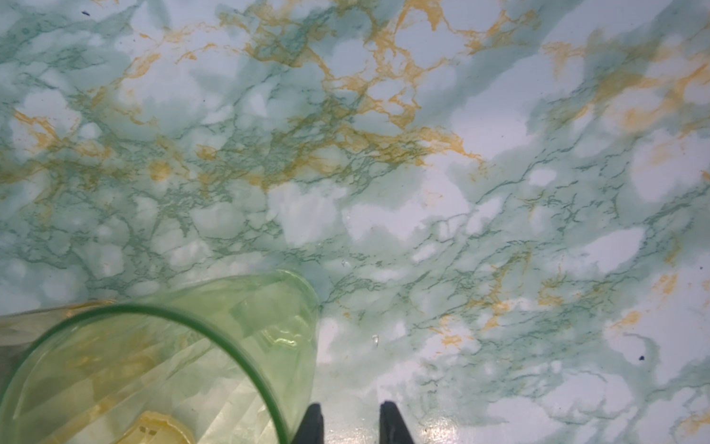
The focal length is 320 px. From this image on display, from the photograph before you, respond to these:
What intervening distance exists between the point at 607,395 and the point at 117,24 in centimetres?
41.1

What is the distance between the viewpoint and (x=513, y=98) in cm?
21.7

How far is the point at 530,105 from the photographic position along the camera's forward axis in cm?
21.7

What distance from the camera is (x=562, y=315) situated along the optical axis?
0.217 meters

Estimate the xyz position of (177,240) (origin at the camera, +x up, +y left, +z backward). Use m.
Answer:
(-0.013, 0.124, -0.221)

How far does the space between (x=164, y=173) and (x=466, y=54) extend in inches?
8.56

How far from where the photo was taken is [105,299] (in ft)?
0.726

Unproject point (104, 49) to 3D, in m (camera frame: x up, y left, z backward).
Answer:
(0.110, 0.171, -0.220)

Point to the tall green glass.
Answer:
(144, 405)

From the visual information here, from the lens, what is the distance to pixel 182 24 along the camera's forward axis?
0.219 meters

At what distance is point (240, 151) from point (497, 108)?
0.174m

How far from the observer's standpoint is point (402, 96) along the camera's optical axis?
21.8cm

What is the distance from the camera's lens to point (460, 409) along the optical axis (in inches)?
8.61

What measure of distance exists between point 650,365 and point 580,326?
0.179 ft

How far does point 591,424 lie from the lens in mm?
218
